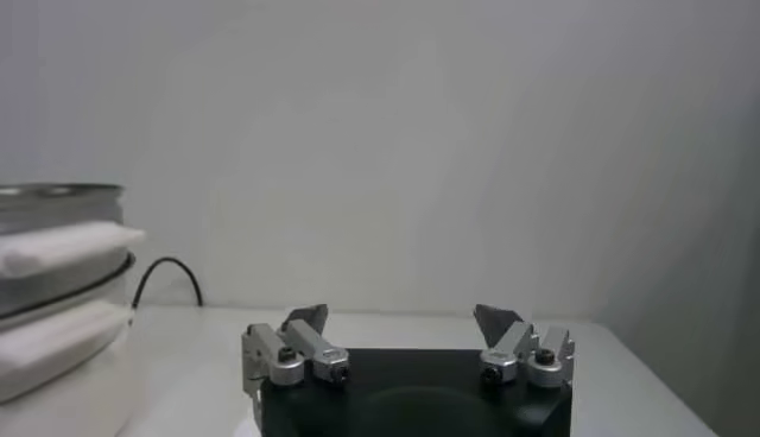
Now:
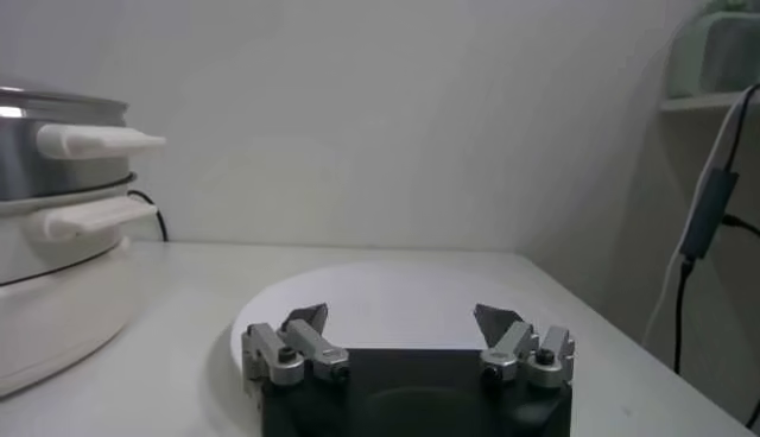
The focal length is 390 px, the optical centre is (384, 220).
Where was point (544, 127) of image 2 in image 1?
[622, 168]
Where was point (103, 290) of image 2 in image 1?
[76, 410]
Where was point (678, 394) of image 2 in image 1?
out of view
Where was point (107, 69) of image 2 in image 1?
[144, 136]
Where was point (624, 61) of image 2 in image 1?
[730, 78]
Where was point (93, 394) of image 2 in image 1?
out of view
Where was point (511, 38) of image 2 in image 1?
[573, 66]
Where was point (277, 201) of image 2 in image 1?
[310, 263]
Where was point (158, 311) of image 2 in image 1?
[159, 412]
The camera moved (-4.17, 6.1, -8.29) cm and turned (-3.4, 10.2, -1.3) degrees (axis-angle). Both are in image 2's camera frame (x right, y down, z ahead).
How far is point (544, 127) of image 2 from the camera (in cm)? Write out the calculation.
In image 1: (622, 168)
Lens distortion: small
Corrected for the turn = (622, 168) rotated by (3.4, -10.2, 1.3) degrees = (538, 154)
Shift in y = 154 - 127 = 27 px
Pixels from centre = 154 - 220 = -66 px
Depth = (focal length * move down - pixels from centre * move ahead) / shift = (390 * 6.1 - (-66) * (-8.29)) / 27 = (2379 - 547.14) / 27 = 1831.86 / 27 = 67.8 cm
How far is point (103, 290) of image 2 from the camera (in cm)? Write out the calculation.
In image 1: (76, 410)
Lens distortion: small
Corrected for the turn = (76, 410) rotated by (3.4, -10.2, 1.3) degrees = (-49, 405)
Shift in x = -49 - 103 = -152 px
Pixels from centre = -49 - 384 = -433 px
Depth = (focal length * move right - pixels from centre * move ahead) / shift = (390 * (-4.17) - (-433) * (-8.29)) / (-152) = (-1626.3 - 3589.57) / (-152) = -5215.87 / (-152) = 34.3 cm
